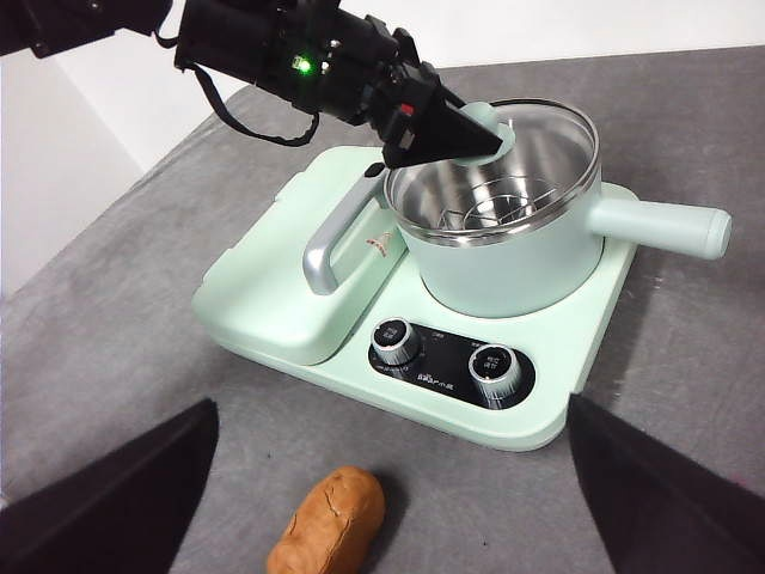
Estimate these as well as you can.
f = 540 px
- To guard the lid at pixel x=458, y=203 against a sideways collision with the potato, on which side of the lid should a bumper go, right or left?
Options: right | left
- left
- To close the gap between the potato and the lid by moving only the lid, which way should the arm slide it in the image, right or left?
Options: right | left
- left
